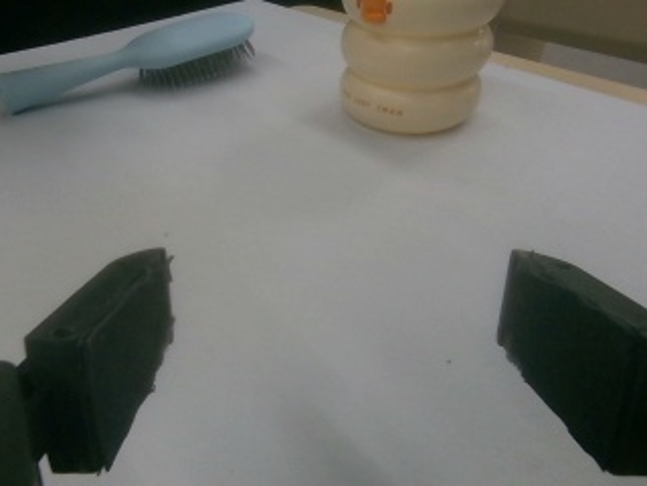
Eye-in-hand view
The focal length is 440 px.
Which is nearest the camera out of the brush located at [142, 51] and the spot at pixel [569, 339]? Reply in plain English. If something is missing from the image, reply "missing".
Answer: Pretty sure it's the spot at pixel [569, 339].
How far does the camera sit from the spot at pixel [33, 199]? No need to be exact. Reply in plain English.
Answer: I'd estimate 255 mm.
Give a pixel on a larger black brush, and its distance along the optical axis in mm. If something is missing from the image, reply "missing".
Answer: missing
